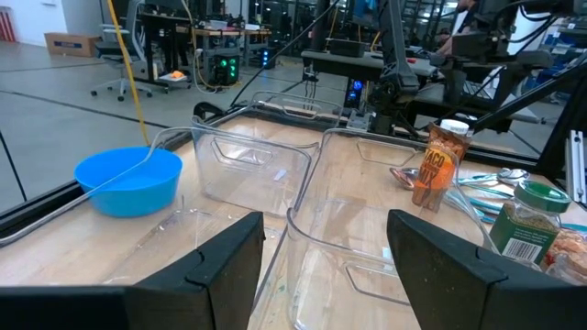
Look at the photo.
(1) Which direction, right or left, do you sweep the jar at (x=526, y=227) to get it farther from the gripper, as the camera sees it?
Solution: right
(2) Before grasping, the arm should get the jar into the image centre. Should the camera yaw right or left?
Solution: right
